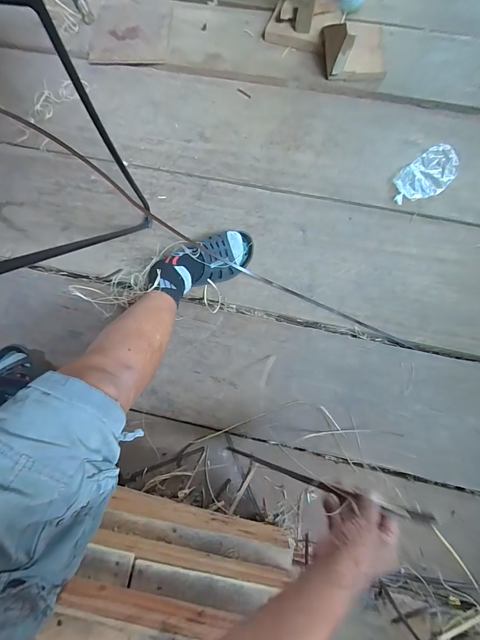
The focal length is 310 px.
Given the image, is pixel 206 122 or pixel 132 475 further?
pixel 206 122

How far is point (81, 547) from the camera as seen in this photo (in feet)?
1.118

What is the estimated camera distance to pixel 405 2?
88.0 centimetres

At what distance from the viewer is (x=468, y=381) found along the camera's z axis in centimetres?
66.8

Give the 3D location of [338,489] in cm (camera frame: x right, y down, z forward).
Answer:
(13.3, 22.9, 41.5)

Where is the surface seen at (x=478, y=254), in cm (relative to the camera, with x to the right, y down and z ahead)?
(56.2, -15.5, 72.5)

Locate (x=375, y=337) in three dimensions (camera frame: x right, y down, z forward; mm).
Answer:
(308, 41, 703)

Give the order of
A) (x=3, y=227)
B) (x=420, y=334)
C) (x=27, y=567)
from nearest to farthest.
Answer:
(x=27, y=567) → (x=420, y=334) → (x=3, y=227)

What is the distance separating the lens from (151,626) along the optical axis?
0.316 meters

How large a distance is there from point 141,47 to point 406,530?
133.8 cm

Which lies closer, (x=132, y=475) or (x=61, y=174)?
(x=132, y=475)

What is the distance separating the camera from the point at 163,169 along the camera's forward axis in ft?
2.583

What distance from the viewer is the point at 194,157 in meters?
0.798

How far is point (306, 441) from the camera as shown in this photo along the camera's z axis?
636 mm

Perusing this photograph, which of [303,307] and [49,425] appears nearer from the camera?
[49,425]

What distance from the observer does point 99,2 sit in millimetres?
931

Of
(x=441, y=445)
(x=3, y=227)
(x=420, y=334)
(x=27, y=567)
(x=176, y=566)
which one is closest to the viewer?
(x=27, y=567)

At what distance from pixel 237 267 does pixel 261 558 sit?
1.706ft

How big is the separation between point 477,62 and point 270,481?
1.193 meters

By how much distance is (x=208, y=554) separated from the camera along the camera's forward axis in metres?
0.423

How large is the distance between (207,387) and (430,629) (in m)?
0.598

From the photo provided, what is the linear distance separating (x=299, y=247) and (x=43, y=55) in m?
0.934

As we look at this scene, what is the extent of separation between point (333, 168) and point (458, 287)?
0.411 metres
